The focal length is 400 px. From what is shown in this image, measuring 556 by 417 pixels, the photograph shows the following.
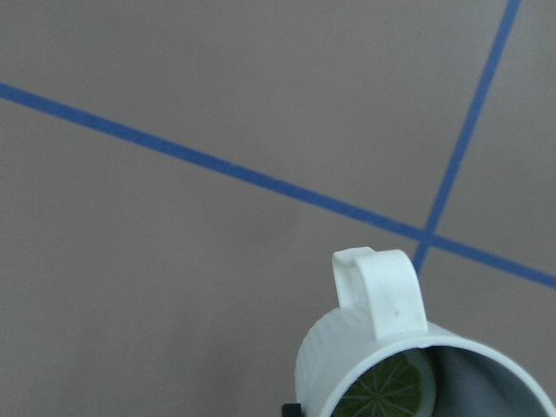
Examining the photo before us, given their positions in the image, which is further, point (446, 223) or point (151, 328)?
point (446, 223)

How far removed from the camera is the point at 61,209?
289mm

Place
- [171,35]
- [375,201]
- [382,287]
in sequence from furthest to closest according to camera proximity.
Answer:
1. [375,201]
2. [171,35]
3. [382,287]

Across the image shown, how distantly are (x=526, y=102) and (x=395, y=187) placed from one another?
129mm

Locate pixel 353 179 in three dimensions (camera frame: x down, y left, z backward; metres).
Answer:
(-0.024, -0.058, -0.314)

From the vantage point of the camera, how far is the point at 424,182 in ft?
1.054

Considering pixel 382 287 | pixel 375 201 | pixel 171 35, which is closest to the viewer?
pixel 382 287

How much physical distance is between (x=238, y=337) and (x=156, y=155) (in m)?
0.151

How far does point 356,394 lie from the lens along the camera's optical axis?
19.6cm

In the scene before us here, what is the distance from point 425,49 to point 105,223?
0.901 feet

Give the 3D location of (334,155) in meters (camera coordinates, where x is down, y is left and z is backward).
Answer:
(-0.043, -0.043, -0.310)

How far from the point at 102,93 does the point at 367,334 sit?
24.1 cm

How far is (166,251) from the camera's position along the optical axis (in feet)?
0.986

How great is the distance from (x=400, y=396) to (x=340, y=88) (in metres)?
0.214

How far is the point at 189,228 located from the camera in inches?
11.86

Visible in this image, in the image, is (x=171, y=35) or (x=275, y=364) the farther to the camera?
(x=275, y=364)

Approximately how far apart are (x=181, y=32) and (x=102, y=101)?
0.074 meters

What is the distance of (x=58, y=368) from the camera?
29.9 centimetres

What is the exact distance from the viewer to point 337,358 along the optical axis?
166 millimetres

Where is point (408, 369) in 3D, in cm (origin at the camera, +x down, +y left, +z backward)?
(8.0, -6.6, -20.4)

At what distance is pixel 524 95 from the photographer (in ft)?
1.067

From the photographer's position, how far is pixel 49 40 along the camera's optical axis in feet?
0.914

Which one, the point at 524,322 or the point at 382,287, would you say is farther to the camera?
the point at 524,322
